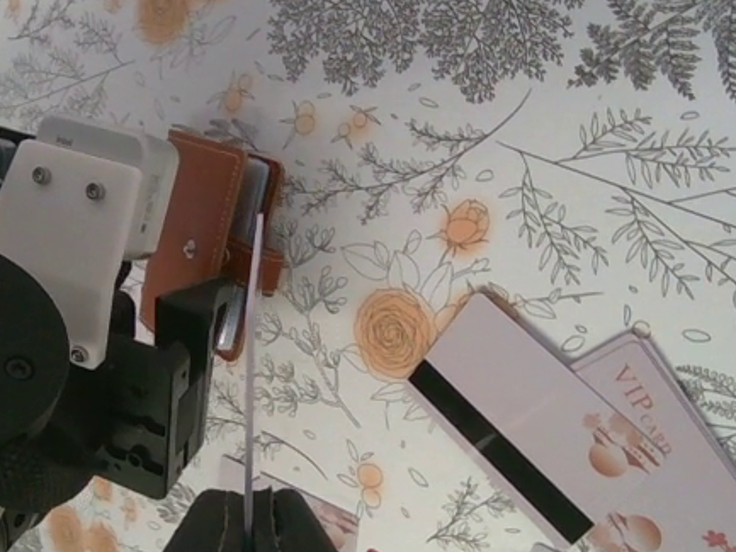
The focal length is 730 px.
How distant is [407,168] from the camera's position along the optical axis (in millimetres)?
311

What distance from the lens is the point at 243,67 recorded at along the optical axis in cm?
35.5

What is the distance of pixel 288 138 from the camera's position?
0.343 metres

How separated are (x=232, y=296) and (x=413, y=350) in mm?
80

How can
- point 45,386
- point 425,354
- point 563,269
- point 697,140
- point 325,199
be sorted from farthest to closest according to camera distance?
point 325,199, point 425,354, point 563,269, point 697,140, point 45,386

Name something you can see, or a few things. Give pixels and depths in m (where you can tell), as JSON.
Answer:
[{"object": "VIP card", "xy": [677, 483], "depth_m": 0.262}, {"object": "black-striped card", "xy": [515, 423], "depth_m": 0.290}, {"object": "thin pale credit card", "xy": [250, 349]}, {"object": "card holder", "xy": [218, 201], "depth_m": 0.313}]

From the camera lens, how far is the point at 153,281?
1.095 feet

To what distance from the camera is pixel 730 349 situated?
0.836 feet

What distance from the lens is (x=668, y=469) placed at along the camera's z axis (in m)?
0.263

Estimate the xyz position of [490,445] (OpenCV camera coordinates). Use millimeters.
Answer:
(46, 66, 296)

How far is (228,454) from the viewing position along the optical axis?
376 millimetres

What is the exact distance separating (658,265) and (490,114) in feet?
0.268

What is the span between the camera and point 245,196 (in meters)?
0.320

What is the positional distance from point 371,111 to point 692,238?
13.4 cm

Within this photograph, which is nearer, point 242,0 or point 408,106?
point 408,106

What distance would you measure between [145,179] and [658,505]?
0.203m

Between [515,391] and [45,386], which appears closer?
[45,386]

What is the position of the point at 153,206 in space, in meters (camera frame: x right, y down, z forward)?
(-0.070, -0.023, 0.232)
